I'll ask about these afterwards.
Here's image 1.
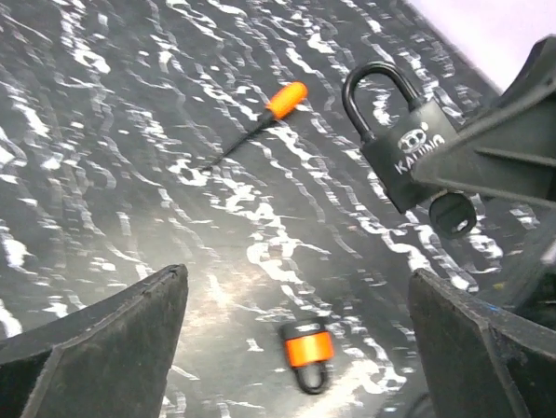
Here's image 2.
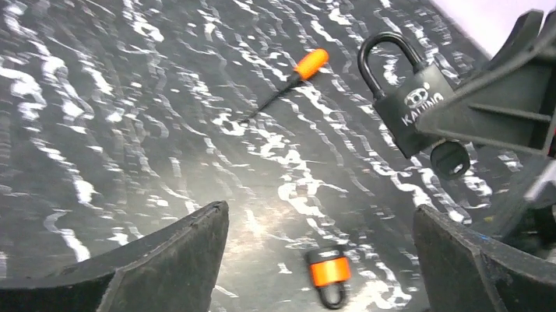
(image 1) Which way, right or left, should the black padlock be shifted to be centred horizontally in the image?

left

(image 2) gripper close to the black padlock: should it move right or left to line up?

right

